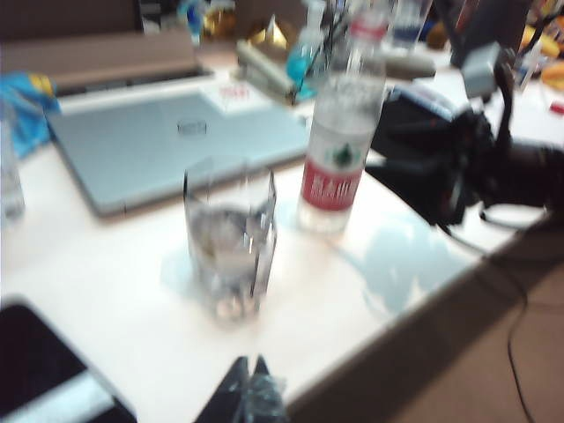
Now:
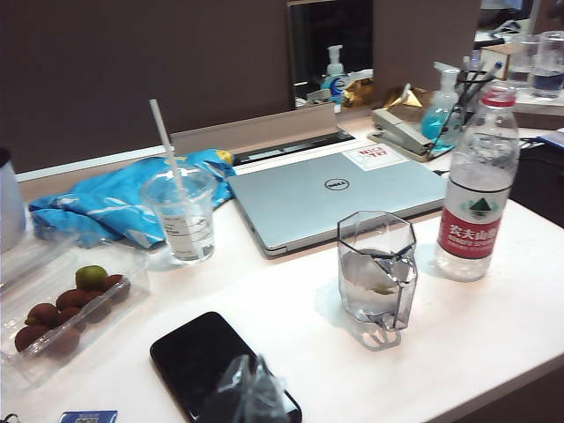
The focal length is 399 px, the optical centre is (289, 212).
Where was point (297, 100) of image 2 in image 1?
[146, 22]
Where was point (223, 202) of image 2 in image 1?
[39, 144]
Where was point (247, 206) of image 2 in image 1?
[72, 152]
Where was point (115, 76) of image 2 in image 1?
out of view
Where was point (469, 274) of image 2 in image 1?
[330, 228]
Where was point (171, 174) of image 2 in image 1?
out of view
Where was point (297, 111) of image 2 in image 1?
[146, 36]
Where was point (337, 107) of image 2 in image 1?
[196, 35]
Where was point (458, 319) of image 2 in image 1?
[320, 276]
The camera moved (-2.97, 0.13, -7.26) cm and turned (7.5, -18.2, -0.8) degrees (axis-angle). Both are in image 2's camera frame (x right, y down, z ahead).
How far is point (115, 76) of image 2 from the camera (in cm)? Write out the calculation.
Match in image 1: out of view, so can't triangulate
Depth ≈ 73.5 cm
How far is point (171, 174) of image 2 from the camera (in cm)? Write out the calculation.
Match in image 1: out of view, so can't triangulate
Depth ≈ 52.1 cm
